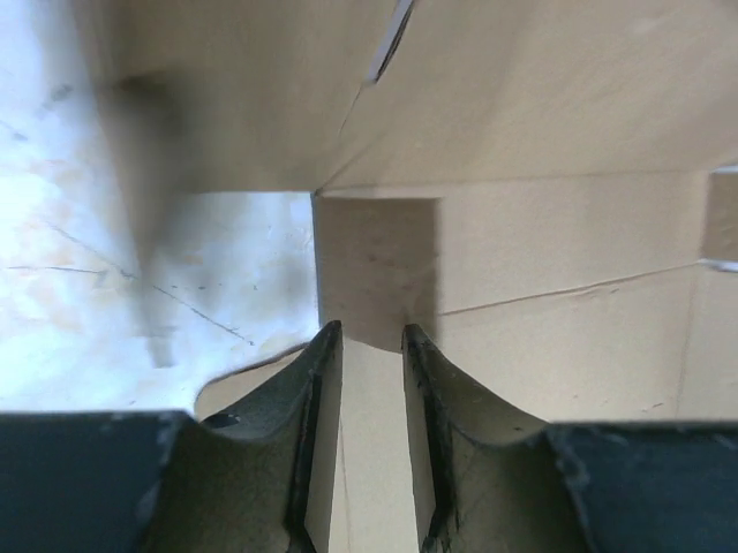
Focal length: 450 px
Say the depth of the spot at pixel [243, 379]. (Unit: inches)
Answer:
7.0
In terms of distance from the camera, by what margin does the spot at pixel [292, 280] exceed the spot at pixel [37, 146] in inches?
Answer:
1.7
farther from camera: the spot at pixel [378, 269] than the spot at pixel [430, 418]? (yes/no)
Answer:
Yes
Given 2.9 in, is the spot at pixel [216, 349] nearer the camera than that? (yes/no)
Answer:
No
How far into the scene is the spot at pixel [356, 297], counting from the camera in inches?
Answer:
7.5
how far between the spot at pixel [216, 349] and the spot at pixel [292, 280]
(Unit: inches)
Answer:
1.5
